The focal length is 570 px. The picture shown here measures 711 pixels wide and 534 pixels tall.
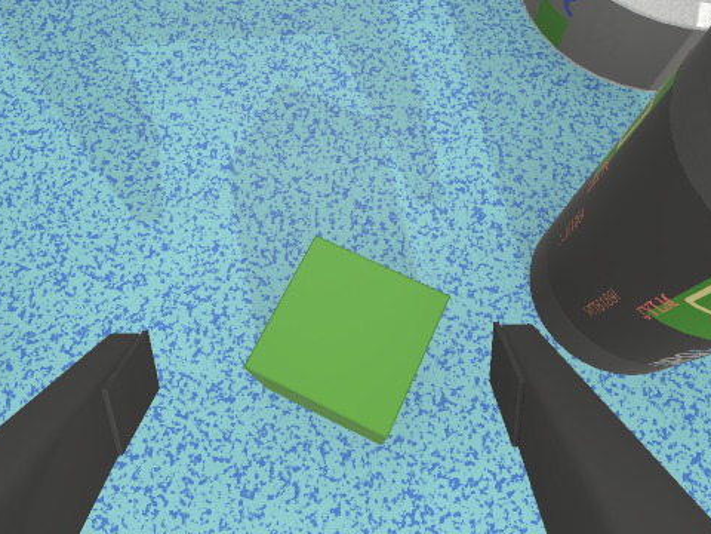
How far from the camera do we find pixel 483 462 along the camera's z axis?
0.459ft

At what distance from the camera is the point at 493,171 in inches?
6.58

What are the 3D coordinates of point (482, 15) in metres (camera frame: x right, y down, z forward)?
(0.042, -0.083, 0.187)

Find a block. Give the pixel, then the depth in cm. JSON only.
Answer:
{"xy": [347, 338], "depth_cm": 11.7}

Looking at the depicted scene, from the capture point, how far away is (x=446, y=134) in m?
0.171

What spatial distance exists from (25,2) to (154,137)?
0.071m

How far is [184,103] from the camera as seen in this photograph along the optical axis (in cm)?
17.5

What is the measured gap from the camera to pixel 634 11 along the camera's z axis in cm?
14.9

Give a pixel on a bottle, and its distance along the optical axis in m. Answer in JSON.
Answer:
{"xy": [705, 203], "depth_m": 0.082}

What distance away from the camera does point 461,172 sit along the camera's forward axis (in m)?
0.167

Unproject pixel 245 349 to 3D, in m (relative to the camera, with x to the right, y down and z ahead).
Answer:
(-0.029, 0.022, 0.149)

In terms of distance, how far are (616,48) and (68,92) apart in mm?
164

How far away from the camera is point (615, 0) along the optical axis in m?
0.150

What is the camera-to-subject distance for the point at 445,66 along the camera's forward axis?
18.0 centimetres

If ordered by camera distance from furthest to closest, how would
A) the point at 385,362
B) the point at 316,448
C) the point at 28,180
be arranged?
1. the point at 28,180
2. the point at 316,448
3. the point at 385,362

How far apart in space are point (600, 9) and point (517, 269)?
2.93 inches

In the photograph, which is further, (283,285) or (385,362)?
(283,285)

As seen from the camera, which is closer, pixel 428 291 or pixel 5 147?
pixel 428 291

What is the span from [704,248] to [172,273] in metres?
0.125
